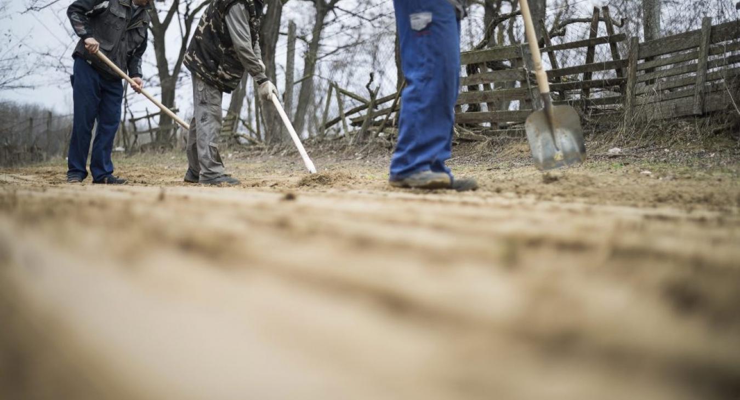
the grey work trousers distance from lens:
4.6m.
